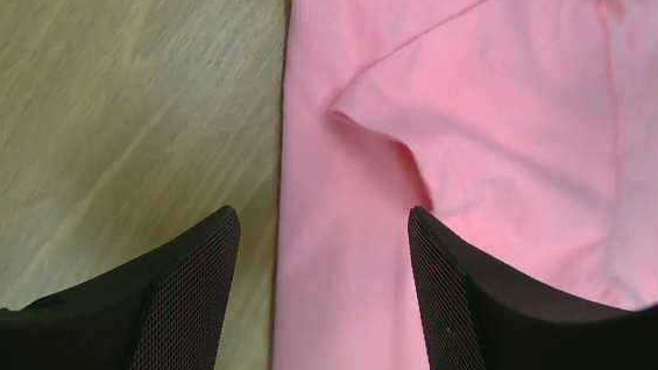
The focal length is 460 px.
Along the gripper's pointing direction, the pink cloth at (x=478, y=50) lies ahead of the fingertips by 10.4 centimetres.
